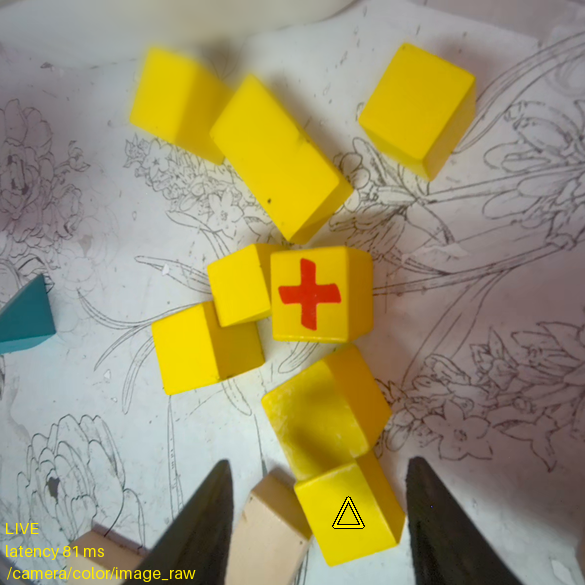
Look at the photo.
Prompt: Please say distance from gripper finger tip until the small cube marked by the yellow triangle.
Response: 0.037 m

